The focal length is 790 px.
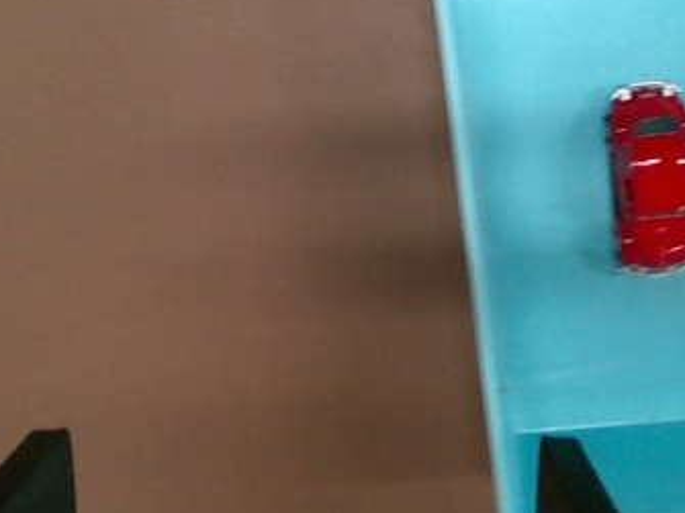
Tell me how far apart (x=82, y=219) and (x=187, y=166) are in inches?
3.21

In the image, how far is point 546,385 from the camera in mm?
520

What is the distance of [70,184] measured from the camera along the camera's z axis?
524mm

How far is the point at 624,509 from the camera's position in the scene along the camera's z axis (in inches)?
17.80

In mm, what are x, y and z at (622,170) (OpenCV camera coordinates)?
(163, -50, 454)

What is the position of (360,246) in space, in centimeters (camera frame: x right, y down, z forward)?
(1.2, -0.8, 50.9)

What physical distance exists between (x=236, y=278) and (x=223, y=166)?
75 millimetres

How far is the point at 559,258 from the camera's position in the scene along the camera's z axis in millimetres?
497

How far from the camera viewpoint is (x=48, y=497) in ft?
0.476

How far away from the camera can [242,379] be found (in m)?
0.544

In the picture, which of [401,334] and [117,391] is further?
[117,391]

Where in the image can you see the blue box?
(467, 168)

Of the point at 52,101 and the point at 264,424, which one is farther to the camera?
the point at 264,424

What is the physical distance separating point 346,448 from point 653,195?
259 mm

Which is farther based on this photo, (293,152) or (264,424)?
(264,424)

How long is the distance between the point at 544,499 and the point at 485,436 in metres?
0.399

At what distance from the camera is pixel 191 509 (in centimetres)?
57.5

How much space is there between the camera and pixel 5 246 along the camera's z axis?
0.541m
